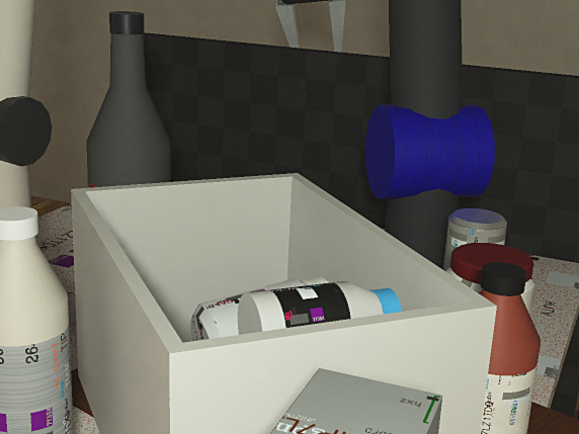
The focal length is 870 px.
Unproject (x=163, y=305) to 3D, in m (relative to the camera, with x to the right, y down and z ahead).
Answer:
(-0.110, 0.077, 0.756)

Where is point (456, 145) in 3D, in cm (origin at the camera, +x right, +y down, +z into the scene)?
(16.4, -7.1, 85.7)

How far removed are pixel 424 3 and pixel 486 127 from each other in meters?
0.14

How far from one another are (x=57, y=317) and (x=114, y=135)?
23.7cm

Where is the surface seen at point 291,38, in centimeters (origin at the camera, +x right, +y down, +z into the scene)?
(0.2, -26.2, 128.1)

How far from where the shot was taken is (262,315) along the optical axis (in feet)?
1.70

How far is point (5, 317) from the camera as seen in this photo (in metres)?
0.55

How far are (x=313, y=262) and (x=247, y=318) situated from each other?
0.21 metres

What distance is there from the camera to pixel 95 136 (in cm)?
77.2

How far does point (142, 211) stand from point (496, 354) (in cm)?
31.1

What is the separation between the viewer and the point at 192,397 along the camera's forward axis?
1.493 ft

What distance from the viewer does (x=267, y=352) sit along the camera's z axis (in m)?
0.47

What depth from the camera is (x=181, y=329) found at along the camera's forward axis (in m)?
0.77

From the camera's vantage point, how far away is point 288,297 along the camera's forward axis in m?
0.53

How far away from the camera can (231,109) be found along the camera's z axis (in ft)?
4.03

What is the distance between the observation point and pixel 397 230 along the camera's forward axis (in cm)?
90.3

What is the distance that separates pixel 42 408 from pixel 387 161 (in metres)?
0.43

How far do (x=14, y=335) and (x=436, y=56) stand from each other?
1.656ft
